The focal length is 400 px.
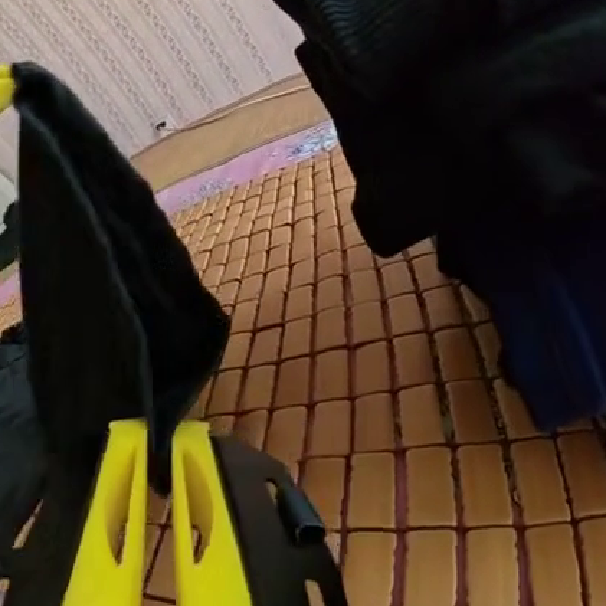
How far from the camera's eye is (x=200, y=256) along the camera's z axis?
44.2 centimetres

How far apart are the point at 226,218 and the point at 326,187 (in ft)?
0.423

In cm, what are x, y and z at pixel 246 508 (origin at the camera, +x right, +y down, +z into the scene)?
(-1.0, 4.2, 7.7)

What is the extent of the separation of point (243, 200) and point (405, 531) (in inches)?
18.15

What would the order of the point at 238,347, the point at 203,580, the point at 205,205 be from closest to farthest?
the point at 203,580 < the point at 238,347 < the point at 205,205

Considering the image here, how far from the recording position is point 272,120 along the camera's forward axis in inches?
34.95

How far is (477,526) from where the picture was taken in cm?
14.2

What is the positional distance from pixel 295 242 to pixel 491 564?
303 mm

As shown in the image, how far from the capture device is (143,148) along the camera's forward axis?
4.878 ft

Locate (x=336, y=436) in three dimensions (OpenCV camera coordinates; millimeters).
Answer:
(18, 64, 198)

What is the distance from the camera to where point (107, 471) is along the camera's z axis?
0.078 meters

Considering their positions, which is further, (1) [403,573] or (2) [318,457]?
(2) [318,457]

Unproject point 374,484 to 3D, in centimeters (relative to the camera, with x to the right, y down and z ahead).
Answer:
(3.6, 7.6, 17.0)

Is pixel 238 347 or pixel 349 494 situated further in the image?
pixel 238 347

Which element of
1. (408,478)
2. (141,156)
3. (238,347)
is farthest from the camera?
(141,156)

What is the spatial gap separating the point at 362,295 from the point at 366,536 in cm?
16.6

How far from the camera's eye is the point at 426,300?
0.260 meters

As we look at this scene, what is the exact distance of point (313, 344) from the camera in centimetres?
26.5

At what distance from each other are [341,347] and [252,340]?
7.1 cm

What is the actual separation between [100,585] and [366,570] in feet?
0.397

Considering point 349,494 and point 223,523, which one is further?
point 349,494

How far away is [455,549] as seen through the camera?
137mm

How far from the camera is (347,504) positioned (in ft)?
0.545
